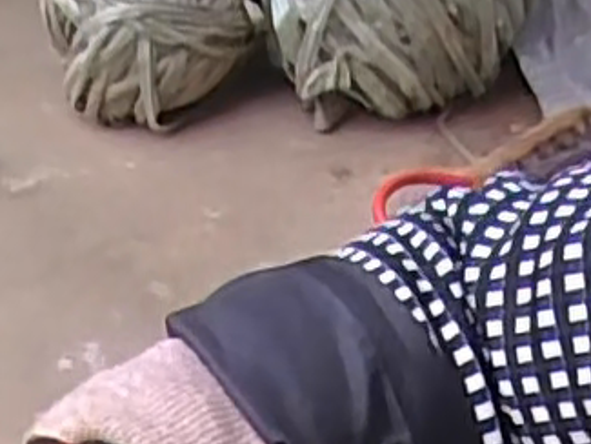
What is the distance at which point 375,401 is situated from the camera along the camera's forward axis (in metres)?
0.309

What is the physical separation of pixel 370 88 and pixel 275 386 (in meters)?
1.257

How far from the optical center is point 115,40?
58.77 inches

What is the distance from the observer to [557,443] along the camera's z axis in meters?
0.305

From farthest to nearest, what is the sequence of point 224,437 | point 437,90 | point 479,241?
point 437,90
point 479,241
point 224,437

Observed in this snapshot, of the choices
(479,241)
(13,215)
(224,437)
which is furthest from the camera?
(13,215)

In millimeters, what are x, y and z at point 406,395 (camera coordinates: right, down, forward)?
(30, 47, 314)

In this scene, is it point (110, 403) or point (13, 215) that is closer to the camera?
point (110, 403)

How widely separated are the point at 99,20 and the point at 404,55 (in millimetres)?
424

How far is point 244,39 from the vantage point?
1.550 metres

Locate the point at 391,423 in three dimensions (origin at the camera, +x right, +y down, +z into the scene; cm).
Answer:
(2.5, 5.4, 31.0)

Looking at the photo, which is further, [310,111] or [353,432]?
[310,111]

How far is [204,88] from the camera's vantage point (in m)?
1.548

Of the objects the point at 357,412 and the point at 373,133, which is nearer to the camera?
the point at 357,412

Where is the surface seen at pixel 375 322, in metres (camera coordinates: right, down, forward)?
(0.022, 0.028, 0.321)

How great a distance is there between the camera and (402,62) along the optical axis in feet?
4.911

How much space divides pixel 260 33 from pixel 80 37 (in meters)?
0.260

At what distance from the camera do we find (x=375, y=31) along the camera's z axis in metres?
1.473

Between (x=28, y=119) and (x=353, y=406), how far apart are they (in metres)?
1.396

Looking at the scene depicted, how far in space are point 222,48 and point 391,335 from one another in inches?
49.41

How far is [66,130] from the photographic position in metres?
1.587

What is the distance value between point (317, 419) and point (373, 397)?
1.8cm

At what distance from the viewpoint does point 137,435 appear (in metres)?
0.279
